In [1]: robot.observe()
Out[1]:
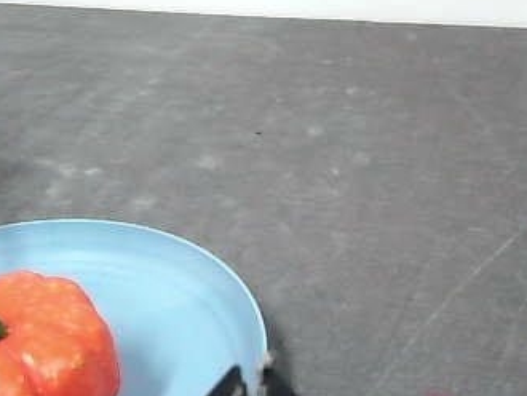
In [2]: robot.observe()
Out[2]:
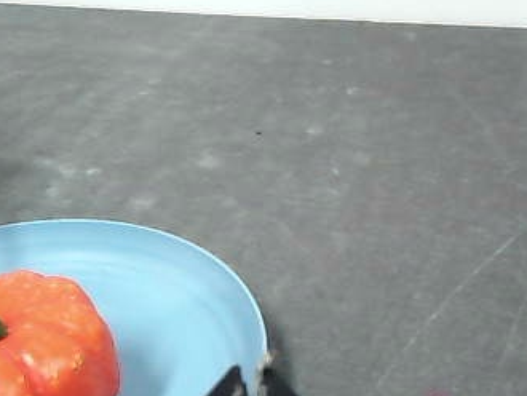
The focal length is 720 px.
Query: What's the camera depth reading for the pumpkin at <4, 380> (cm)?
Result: roughly 23 centimetres
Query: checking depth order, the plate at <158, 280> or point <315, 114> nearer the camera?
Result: the plate at <158, 280>
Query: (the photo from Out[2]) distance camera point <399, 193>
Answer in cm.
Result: roughly 44 centimetres
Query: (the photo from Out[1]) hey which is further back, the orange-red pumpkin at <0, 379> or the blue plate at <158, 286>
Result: the blue plate
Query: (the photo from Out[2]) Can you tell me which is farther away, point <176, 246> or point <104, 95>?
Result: point <104, 95>
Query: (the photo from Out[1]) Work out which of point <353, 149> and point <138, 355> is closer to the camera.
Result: point <138, 355>
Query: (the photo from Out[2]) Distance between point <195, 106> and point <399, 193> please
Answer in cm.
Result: roughly 20 centimetres
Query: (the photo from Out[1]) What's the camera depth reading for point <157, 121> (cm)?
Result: roughly 54 centimetres
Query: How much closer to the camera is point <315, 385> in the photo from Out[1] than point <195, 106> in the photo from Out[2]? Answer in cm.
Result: 26 centimetres
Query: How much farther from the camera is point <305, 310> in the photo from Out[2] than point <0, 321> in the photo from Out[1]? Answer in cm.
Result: 10 centimetres
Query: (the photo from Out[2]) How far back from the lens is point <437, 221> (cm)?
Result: roughly 41 centimetres
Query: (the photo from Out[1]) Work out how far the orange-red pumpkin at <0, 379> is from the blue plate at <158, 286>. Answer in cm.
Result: roughly 12 centimetres
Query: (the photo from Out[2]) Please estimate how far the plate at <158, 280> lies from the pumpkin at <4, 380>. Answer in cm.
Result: roughly 13 centimetres
